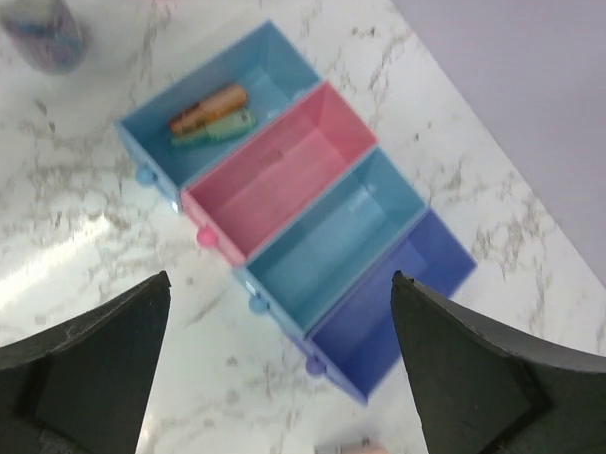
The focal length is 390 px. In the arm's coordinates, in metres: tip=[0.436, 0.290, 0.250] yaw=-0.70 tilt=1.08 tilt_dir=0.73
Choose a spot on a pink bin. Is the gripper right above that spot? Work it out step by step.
Pink bin: at (262, 186)
Going straight down, the gripper lands at: (222, 298)
Offset right in the picture ≈ 0.038 m
Offset up in the picture ≈ 0.110 m
Picture right, in the arm's axes = (cos(yaw), sin(yaw)) = (cos(-0.70), sin(-0.70)) = (0.765, -0.644)
Picture up, in the arm's axes = (-sin(yaw), cos(yaw)) = (0.644, 0.765)
Move = offset right × picture right + offset up × picture up = 0.038 × (0.765, -0.644) + 0.110 × (0.644, 0.765) = (0.100, 0.060) m
New position = tip + move = (0.436, 0.290) + (0.100, 0.060) = (0.536, 0.350) m
Distance to move = √(0.100² + 0.060²) = 0.117 m
Lined up (within 0.02 m)? 0.117 ≥ 0.02, so no
